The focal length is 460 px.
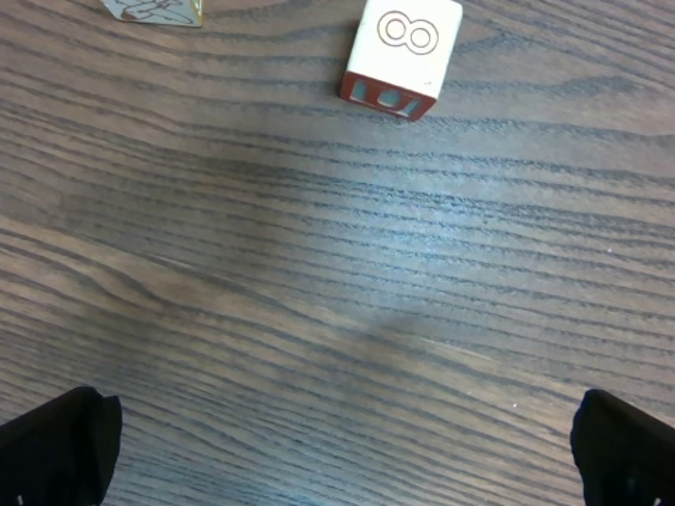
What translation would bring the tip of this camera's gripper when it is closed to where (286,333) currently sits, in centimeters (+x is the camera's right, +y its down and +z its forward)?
(-1.7, -0.4, 7.6)

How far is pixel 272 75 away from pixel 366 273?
8.1cm

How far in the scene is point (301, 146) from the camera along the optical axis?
0.556 ft

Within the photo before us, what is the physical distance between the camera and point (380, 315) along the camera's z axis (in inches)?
6.84

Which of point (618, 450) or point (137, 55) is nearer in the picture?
point (618, 450)

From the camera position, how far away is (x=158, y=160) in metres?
0.166

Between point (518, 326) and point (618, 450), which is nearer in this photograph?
point (618, 450)

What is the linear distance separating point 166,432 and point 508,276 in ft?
0.468

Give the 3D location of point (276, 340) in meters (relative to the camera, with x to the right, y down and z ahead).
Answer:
(-0.023, 0.033, 0.171)

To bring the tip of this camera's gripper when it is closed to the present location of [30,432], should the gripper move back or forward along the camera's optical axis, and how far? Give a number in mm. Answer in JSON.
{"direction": "back", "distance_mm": 25}

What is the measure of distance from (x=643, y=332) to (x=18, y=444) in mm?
204

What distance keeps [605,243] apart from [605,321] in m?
0.030

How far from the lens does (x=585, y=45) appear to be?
17.5 centimetres

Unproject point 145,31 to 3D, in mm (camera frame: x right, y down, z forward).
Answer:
(-70, -81, 164)

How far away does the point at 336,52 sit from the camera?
0.555ft

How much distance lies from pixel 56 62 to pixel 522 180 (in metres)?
0.178

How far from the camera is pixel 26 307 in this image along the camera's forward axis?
0.540 feet

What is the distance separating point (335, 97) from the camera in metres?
0.170

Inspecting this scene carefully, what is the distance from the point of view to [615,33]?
0.176m

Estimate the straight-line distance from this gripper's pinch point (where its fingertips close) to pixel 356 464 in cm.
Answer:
9.3

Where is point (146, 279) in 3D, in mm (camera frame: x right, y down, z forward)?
(-71, 10, 167)

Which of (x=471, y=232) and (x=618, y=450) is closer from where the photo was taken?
(x=618, y=450)

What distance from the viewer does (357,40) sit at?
13.9cm

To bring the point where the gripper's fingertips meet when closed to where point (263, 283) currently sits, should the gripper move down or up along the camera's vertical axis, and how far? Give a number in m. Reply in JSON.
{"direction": "up", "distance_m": 0.023}

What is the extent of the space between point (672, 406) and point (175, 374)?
0.196 meters
